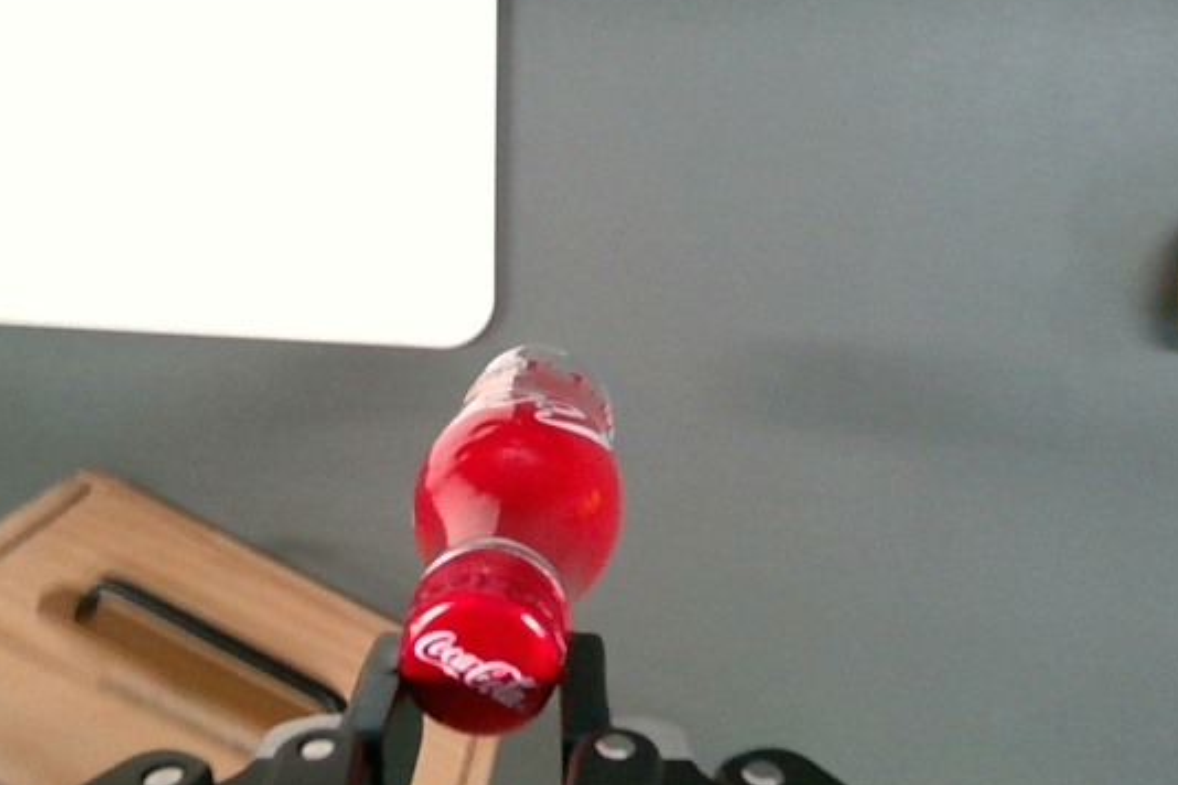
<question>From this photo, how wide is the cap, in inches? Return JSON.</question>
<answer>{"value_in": 1.1}</answer>
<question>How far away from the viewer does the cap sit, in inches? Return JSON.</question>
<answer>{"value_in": 5.5}</answer>
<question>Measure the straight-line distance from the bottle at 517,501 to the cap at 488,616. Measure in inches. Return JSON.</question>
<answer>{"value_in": 2.0}</answer>
